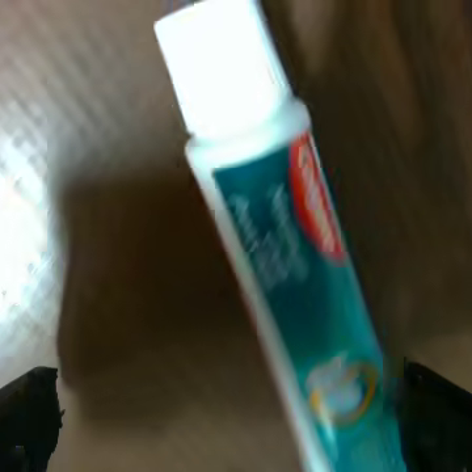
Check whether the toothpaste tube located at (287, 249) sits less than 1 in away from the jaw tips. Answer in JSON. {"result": false}
